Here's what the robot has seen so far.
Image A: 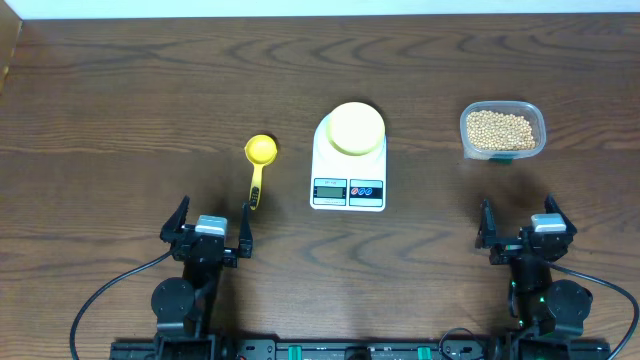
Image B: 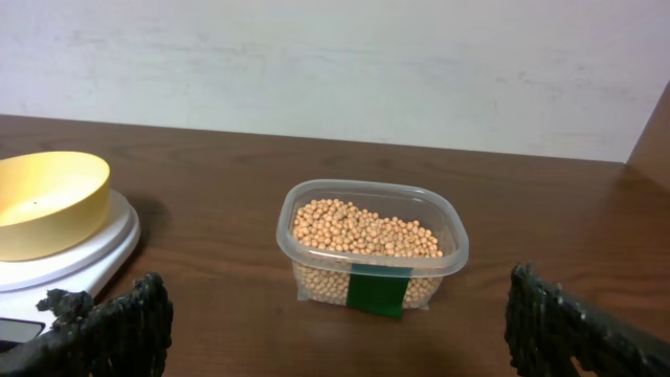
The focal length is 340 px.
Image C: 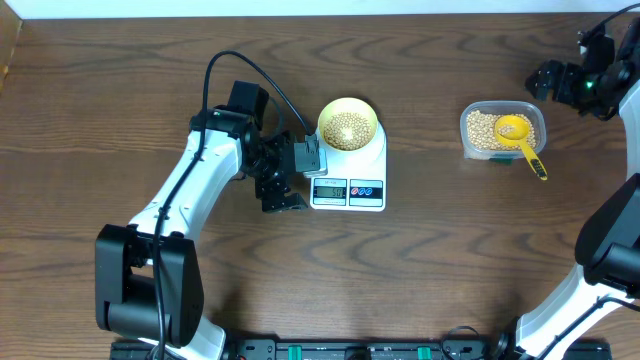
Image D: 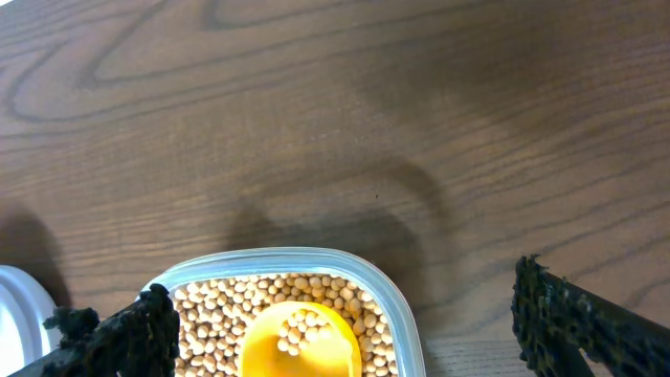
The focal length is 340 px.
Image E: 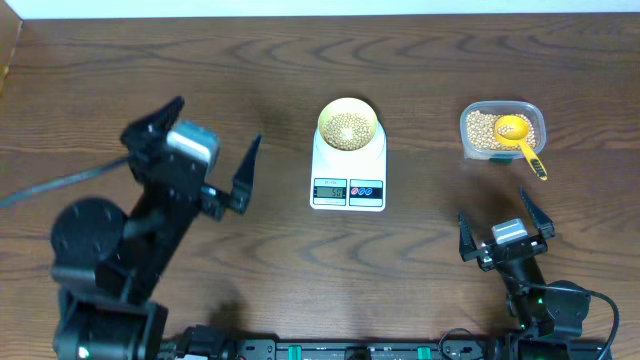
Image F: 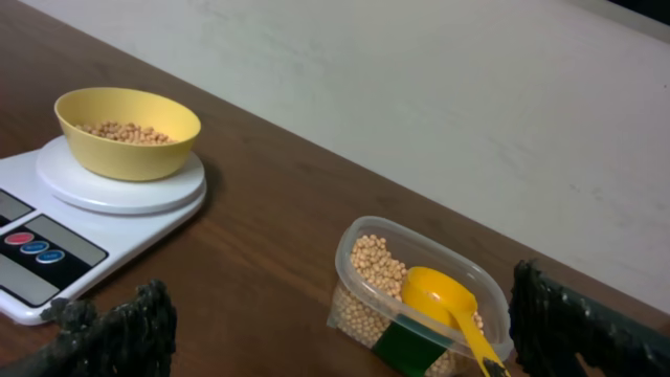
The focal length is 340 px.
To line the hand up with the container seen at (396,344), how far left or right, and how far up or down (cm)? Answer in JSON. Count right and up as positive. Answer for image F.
{"right_cm": 5.0, "up_cm": -15.3}

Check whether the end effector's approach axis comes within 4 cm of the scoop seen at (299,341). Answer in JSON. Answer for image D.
{"value": false}

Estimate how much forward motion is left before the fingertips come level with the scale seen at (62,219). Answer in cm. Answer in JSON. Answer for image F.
{"value_cm": 15.9}

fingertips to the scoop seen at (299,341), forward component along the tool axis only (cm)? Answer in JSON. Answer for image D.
{"value_cm": 6.5}

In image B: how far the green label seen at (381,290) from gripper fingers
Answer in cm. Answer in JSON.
{"value_cm": 18.8}

